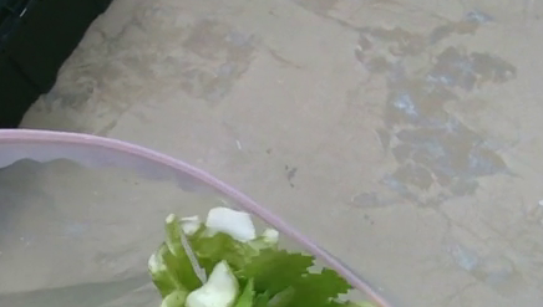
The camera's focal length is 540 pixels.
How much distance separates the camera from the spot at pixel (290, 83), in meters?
Roughly 0.488m from the viewpoint.

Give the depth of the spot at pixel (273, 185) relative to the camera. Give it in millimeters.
Close to 447mm.

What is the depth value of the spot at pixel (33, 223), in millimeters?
The spot at pixel (33, 223) sits about 447mm away.

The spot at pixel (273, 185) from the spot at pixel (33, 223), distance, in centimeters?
Around 21.2cm.

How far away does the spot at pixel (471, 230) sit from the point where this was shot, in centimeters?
I'd estimate 41.5cm.

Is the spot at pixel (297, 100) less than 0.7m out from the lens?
Yep

